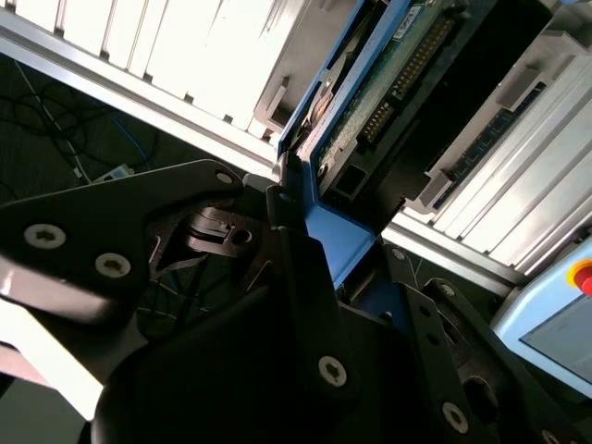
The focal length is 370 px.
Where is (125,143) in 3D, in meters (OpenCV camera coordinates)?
(-0.575, -0.259, 1.235)

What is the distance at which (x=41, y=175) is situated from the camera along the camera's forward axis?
4.212 ft

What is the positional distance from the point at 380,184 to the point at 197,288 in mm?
1337

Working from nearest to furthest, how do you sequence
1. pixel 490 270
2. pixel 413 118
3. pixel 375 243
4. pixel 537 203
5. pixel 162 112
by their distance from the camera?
1. pixel 413 118
2. pixel 375 243
3. pixel 162 112
4. pixel 537 203
5. pixel 490 270

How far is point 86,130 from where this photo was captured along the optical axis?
1.210m

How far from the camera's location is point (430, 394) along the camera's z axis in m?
0.072

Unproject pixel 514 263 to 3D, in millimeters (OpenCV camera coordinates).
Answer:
(257, 50, 423)

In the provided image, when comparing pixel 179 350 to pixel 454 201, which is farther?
pixel 454 201

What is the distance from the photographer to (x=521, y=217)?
39.2 cm

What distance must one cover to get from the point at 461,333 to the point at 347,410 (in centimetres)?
5.7

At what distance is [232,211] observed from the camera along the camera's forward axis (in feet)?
0.367

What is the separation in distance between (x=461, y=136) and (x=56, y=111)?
1.282 metres

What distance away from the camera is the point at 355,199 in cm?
12.4

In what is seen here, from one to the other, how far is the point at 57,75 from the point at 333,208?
13.08 inches

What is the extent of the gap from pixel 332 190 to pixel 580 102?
0.339 m

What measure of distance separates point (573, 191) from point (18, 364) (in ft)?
1.516

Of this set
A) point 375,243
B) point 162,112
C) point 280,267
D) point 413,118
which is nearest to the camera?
point 280,267

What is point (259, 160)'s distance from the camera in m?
0.369

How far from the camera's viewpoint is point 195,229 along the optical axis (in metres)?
0.111

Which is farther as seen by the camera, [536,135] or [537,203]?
[537,203]

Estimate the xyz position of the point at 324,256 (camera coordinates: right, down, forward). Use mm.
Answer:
(8, 10, 96)

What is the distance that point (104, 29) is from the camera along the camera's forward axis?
0.312 metres

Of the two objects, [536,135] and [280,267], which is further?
[536,135]
